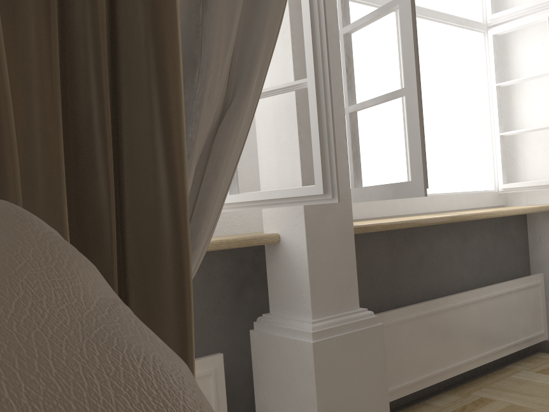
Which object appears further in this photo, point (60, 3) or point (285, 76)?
point (285, 76)

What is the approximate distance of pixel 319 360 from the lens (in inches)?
62.3

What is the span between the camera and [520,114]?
10.3 ft

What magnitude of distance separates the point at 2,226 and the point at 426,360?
232 centimetres

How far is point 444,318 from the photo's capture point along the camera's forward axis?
2.45 m

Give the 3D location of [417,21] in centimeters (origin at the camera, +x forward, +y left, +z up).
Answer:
(289, -72, 93)

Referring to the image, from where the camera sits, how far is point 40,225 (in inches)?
11.3

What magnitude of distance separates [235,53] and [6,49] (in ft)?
1.58

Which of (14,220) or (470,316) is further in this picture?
(470,316)

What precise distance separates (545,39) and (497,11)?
0.35 metres

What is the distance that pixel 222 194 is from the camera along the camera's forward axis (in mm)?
1052

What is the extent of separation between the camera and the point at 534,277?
2.94 metres

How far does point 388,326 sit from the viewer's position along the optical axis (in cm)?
222

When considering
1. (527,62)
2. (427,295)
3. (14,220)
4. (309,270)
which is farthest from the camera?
(527,62)

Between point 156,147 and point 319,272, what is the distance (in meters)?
0.92

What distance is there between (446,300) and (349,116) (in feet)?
3.31

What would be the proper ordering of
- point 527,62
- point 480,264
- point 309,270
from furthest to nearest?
point 527,62
point 480,264
point 309,270

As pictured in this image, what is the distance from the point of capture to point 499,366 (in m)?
2.85

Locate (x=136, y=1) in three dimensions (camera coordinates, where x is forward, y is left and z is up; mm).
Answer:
(866, 210, 312)

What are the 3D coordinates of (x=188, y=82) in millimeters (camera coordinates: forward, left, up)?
(1040, 157, 227)

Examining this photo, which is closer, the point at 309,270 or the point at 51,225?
the point at 51,225

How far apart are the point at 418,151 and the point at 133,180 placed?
1.04m

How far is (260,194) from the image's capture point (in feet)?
5.15
